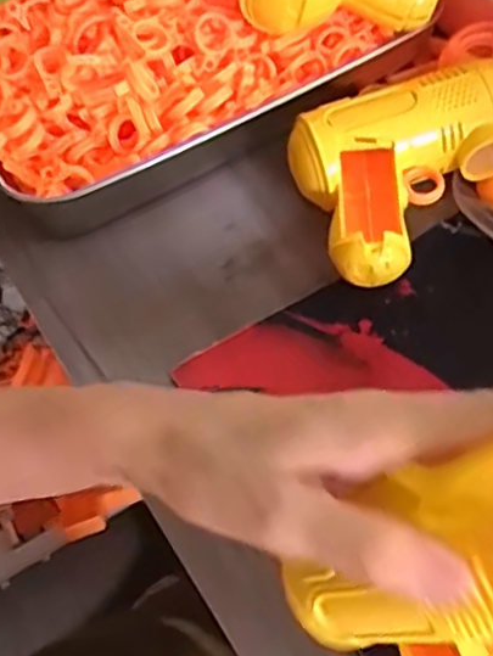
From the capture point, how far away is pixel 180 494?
24.7 cm

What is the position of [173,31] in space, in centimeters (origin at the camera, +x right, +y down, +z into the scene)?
(-4.3, -17.6, 45.8)

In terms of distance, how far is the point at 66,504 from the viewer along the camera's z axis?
23.31 inches

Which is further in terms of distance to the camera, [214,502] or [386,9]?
[386,9]

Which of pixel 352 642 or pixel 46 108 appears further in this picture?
pixel 46 108

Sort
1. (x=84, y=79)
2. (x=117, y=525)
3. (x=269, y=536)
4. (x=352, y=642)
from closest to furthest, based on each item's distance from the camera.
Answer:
(x=269, y=536) → (x=352, y=642) → (x=84, y=79) → (x=117, y=525)

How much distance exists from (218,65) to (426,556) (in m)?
0.334

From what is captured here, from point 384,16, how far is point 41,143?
8.40 inches

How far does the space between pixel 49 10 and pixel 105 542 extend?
421mm

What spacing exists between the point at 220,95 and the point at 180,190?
68mm

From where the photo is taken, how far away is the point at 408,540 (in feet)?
0.717

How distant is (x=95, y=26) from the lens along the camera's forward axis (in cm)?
45.5

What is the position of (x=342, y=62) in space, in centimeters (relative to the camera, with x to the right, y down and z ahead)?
(5.8, -16.1, 46.2)

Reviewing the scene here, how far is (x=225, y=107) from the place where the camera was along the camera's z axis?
442mm

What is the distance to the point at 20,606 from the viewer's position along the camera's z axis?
2.152 ft

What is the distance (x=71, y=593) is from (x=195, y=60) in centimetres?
45.4

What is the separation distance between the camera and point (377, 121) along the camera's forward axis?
0.435m

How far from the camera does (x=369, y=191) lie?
1.443ft

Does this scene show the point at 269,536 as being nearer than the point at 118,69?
Yes

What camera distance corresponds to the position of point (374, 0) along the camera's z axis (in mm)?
442

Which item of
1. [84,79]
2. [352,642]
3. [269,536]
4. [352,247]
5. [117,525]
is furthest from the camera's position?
[117,525]

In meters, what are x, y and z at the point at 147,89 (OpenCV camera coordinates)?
(-0.055, -0.135, 0.437)

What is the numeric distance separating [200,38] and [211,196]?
93 mm
